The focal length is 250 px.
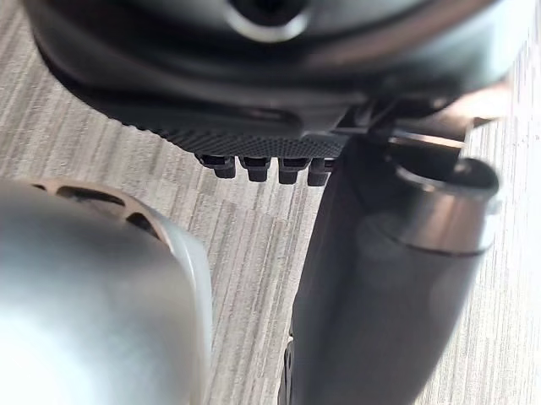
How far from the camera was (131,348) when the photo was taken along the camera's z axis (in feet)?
0.413

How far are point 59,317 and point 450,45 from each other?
0.153m

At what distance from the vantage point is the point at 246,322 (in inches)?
22.70

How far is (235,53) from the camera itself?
4.1 cm

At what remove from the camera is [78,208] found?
14.7cm

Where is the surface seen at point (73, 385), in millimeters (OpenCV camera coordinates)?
(-79, 64, 94)

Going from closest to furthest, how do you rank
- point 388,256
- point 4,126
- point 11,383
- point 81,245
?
1. point 388,256
2. point 11,383
3. point 81,245
4. point 4,126

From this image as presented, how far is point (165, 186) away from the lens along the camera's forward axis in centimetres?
52.3

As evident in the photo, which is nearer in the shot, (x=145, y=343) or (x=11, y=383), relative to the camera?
(x=11, y=383)

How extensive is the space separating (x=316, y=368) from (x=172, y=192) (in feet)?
1.743

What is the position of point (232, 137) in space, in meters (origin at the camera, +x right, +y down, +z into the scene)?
(-0.012, -0.019, 0.060)

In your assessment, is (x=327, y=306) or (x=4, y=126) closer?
(x=327, y=306)

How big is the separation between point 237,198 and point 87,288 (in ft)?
1.571

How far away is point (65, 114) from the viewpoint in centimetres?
46.0

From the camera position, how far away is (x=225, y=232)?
580 millimetres

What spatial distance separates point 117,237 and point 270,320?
50.7 centimetres

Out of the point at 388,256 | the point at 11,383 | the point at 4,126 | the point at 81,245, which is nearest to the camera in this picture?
the point at 388,256

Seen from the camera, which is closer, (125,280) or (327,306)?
(327,306)

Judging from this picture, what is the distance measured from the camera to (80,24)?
0.125 feet

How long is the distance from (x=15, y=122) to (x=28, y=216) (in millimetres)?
500

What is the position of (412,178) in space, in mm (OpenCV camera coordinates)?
(25, -7, 47)

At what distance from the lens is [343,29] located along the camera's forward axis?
4.0 centimetres

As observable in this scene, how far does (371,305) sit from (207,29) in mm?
58
